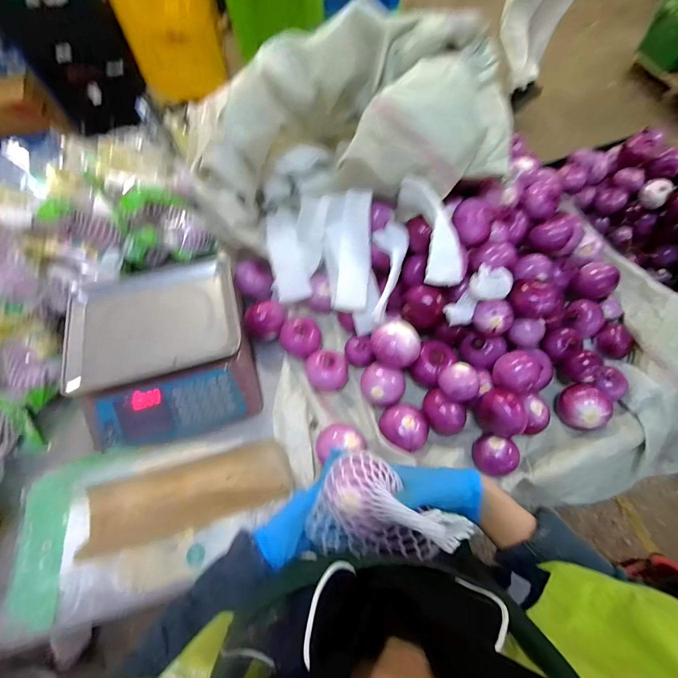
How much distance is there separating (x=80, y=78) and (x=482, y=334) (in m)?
2.343

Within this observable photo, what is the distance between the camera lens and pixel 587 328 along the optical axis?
0.750 metres

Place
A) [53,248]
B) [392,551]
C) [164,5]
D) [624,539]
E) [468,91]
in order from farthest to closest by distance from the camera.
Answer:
[164,5]
[624,539]
[53,248]
[468,91]
[392,551]

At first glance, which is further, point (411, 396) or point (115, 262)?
point (115, 262)

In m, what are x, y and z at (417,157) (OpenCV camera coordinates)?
(0.139, -0.321, 0.619)

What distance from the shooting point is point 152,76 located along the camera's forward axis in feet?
6.128

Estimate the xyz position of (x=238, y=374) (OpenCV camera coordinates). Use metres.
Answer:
(-0.200, 0.071, 0.696)

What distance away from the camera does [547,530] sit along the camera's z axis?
0.392 metres

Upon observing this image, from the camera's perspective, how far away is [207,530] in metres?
0.616

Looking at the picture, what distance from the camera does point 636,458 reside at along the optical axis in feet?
2.220

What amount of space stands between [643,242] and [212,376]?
4.424 feet

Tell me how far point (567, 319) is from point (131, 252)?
3.419ft

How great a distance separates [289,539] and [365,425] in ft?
1.005

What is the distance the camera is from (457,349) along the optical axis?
2.517ft

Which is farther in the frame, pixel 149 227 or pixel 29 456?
pixel 149 227

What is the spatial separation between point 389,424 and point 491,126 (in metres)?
0.605

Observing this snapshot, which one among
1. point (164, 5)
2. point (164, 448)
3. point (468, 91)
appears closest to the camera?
point (468, 91)

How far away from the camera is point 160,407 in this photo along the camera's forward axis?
688 millimetres

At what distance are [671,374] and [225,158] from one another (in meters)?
0.970

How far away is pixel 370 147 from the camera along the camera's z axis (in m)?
0.629

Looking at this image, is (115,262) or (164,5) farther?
(164,5)

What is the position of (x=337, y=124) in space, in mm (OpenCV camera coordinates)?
(-3, -496, 808)

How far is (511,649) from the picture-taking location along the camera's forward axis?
23.7 centimetres
